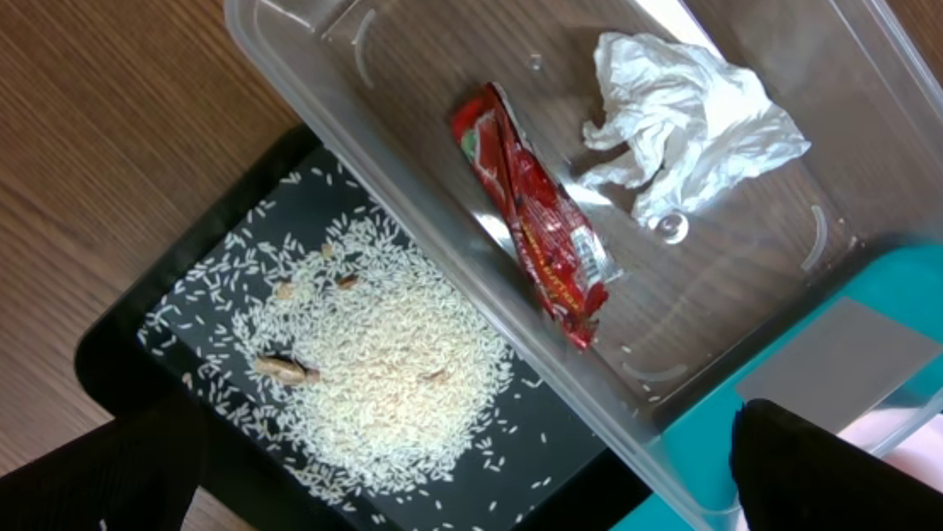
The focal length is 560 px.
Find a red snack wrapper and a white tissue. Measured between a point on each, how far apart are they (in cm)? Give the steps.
Red snack wrapper: pixel (565, 261), depth ≈ 28.3 cm
White tissue: pixel (705, 131), depth ≈ 24.6 cm
Gap in the image plane ≈ 8.2 cm
Depth gap = 28.3 − 24.6 = 3.7 cm
Straight-line distance = √(gap in the image plane² + depth gap²) = √(8.2² + 3.7²) = 9.0 cm
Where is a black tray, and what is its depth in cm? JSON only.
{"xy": [126, 378], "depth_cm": 29.5}
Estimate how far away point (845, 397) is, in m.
0.262
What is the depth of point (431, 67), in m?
0.287
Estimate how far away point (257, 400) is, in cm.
31.6
